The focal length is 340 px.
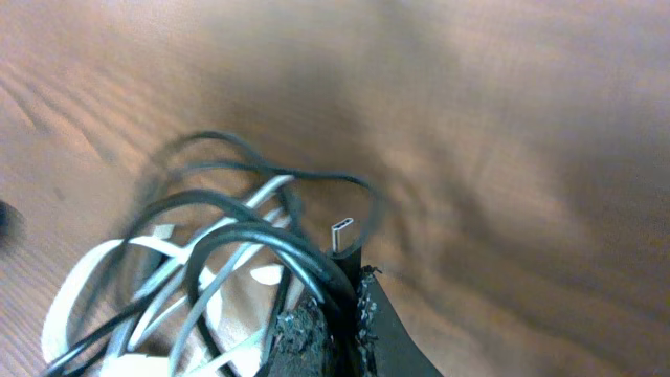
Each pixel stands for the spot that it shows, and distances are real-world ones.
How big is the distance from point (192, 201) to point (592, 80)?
26.4cm

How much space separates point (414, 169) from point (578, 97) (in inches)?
4.25

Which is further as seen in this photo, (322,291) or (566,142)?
(566,142)

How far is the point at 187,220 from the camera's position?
222 millimetres

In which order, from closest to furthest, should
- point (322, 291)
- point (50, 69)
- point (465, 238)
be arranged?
point (322, 291) → point (465, 238) → point (50, 69)

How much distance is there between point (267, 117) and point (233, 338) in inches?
5.67

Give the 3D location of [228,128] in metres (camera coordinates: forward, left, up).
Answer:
(0.245, 0.074, 0.042)

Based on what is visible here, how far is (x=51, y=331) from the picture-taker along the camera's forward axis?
210 mm

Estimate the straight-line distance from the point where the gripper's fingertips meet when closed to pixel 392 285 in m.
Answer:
0.095

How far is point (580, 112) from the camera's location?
7.83 inches

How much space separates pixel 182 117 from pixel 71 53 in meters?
0.158

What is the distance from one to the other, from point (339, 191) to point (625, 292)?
0.152 metres

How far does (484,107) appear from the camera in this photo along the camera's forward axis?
212 millimetres

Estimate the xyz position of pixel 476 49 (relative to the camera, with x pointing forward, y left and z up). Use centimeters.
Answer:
(23.0, -9.9, 9.3)

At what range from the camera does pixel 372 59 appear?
0.799 ft

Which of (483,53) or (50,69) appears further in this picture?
(50,69)

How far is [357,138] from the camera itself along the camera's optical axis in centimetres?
22.1

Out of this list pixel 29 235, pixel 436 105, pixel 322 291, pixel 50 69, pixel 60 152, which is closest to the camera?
pixel 322 291

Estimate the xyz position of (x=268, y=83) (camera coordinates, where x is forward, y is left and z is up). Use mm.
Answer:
(254, 47, 78)

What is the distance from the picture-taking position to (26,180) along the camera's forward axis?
0.263 metres

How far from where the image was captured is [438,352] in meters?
0.167

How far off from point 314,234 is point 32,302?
0.193 m

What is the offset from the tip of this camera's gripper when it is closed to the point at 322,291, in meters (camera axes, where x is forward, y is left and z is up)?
(-0.011, 0.002, 0.009)

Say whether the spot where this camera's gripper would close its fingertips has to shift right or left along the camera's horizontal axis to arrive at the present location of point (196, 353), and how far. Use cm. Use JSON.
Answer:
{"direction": "left", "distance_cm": 7.6}

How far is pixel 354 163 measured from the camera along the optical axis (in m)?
0.214

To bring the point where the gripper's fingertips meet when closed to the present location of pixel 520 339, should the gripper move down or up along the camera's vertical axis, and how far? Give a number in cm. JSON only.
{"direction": "down", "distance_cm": 3.9}
